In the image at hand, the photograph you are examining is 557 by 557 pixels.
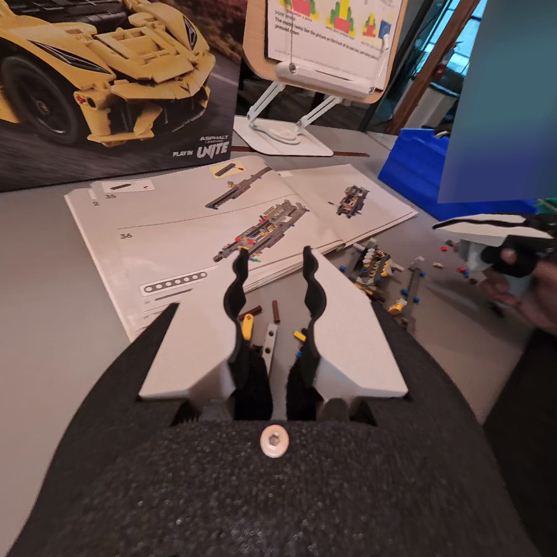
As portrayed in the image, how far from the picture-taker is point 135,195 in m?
0.27

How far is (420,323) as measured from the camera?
279 millimetres

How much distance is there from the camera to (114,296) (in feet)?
0.63

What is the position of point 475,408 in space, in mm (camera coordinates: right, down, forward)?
(190, 125, 225)

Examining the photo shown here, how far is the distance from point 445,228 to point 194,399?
0.33 m

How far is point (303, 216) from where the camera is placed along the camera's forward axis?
1.055ft

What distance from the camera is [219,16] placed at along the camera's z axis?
0.828 feet

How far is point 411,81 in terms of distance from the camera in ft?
15.11

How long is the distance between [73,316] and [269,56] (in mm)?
407

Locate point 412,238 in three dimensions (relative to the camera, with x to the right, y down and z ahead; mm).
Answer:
(234, -70, 409)

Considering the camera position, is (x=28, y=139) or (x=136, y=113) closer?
(x=28, y=139)

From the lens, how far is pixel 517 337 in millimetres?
315

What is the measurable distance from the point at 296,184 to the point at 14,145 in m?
0.33

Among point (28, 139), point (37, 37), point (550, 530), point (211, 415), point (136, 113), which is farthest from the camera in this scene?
point (136, 113)

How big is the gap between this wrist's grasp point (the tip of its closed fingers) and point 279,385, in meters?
0.10

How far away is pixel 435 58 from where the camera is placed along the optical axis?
3204mm

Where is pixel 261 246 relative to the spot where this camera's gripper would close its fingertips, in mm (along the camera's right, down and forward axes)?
(-20, -23, 121)

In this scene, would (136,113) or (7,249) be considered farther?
(136,113)

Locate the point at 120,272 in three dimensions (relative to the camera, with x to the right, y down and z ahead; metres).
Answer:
(-0.139, -0.005, 0.206)

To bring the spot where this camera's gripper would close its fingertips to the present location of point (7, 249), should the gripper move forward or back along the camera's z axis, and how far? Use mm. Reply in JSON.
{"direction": "forward", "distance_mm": 38}

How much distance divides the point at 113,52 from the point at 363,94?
0.41 m

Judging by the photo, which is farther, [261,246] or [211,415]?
[261,246]

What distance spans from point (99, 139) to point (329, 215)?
0.30 metres

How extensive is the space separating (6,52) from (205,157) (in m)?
0.20

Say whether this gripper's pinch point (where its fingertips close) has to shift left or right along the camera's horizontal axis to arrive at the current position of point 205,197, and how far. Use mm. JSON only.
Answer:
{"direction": "left", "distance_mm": 95}

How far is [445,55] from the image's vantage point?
3148mm

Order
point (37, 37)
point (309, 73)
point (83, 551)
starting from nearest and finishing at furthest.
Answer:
point (83, 551) → point (37, 37) → point (309, 73)
